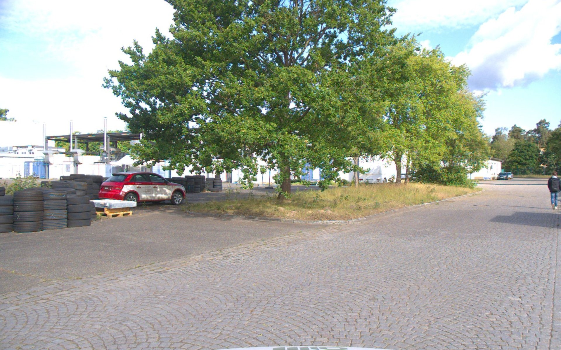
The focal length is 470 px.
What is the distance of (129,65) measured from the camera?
1516 centimetres

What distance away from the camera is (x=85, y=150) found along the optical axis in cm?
7904

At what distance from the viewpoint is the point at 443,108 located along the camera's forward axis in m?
36.0

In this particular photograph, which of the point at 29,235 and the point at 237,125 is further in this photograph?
the point at 237,125

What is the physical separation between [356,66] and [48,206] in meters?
10.7

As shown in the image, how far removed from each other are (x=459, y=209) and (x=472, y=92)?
68.1ft

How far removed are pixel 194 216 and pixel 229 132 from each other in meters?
4.39

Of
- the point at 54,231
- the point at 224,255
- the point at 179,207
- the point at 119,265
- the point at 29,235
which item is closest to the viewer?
the point at 119,265

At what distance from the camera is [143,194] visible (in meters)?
19.9

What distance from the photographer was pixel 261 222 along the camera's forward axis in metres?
14.8

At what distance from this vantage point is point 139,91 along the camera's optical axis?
589 inches

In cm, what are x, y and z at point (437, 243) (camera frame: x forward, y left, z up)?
(1042, -337, -152)

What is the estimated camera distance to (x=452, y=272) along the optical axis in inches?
286

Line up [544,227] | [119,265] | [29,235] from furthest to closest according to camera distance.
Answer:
[544,227] > [29,235] > [119,265]

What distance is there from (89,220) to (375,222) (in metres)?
8.92

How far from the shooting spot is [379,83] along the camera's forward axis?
15.3 m

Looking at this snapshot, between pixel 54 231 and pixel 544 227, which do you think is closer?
pixel 54 231

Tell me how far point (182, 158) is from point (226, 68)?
15.2 ft

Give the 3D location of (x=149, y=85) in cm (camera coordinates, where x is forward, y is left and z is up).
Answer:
(1524, 439, 269)

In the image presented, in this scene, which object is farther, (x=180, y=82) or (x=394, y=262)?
(x=180, y=82)

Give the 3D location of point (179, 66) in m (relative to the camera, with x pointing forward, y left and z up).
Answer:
(15.40, 3.45, 3.30)

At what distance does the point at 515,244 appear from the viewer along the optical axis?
10207 mm

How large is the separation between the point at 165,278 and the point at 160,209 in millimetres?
12390
